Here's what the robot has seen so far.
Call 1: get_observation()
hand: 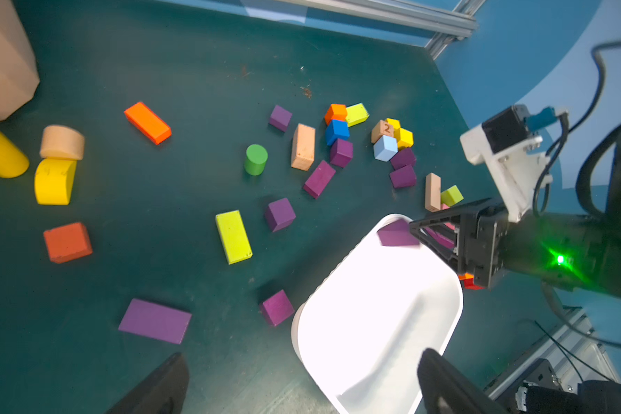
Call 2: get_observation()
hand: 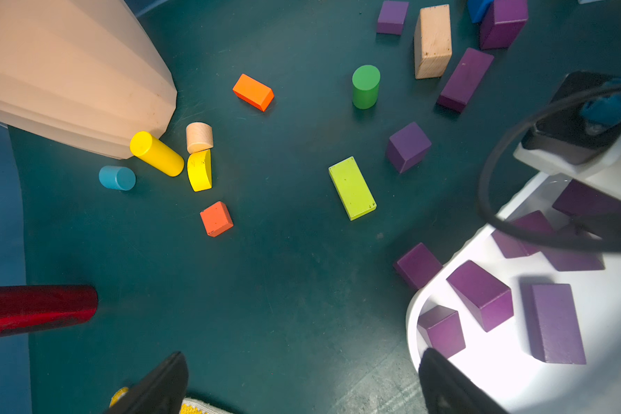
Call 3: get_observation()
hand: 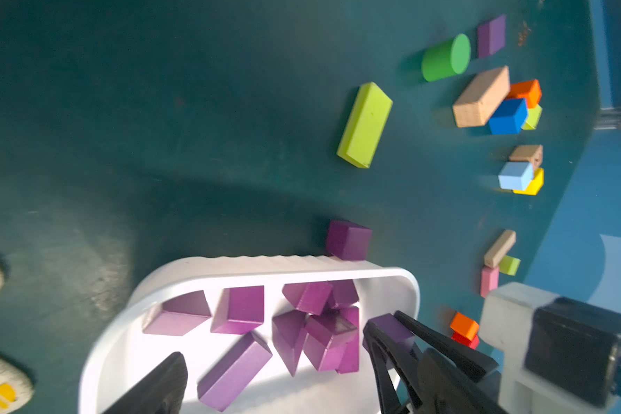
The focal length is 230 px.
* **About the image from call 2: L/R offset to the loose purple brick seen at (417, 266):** Right by 10.5 cm
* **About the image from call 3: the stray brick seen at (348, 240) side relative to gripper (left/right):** Right
